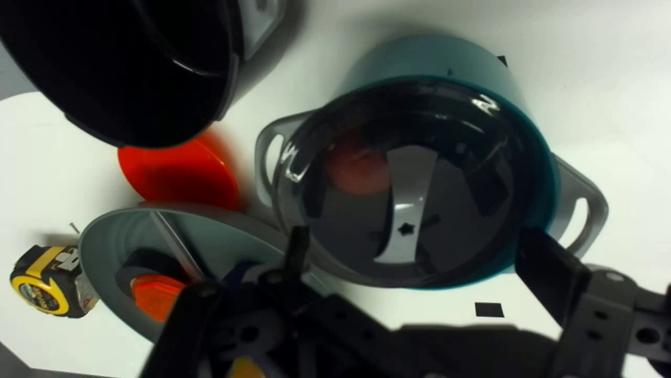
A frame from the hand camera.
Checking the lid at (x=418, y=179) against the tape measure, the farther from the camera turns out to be the tape measure.
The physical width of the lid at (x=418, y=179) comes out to 11.3 cm.
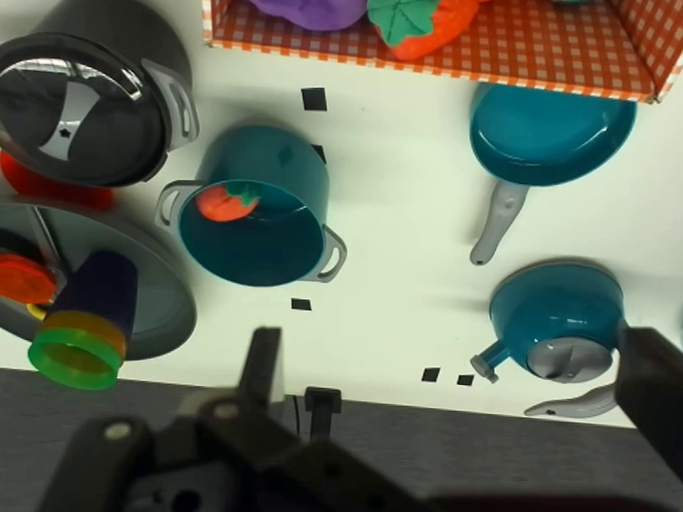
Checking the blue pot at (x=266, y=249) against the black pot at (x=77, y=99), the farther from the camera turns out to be the blue pot.
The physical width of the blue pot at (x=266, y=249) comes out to 14.1 cm.
